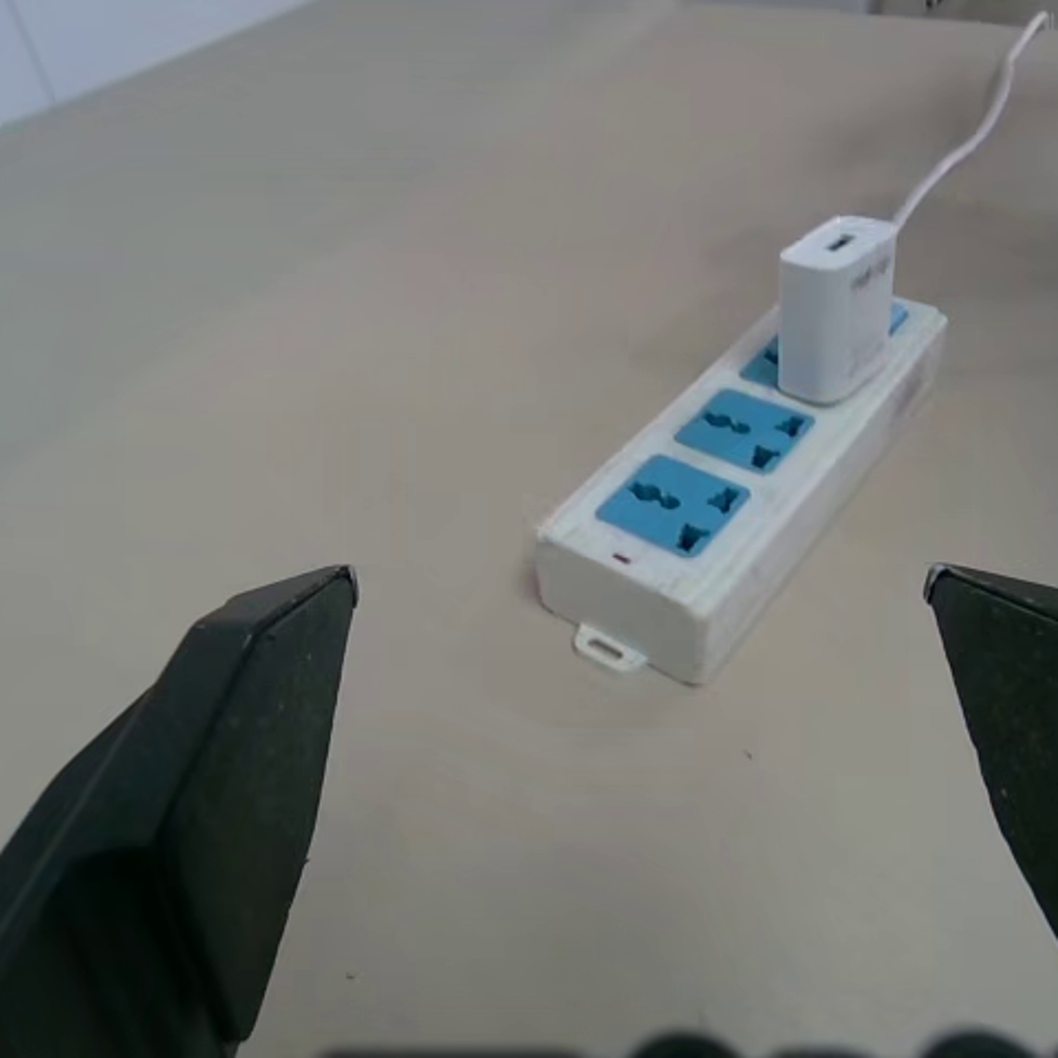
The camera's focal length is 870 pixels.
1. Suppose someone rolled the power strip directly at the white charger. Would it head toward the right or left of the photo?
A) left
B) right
B) right
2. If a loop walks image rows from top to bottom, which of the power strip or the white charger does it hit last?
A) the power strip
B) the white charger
A) the power strip
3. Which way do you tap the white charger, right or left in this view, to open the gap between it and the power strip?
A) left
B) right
B) right
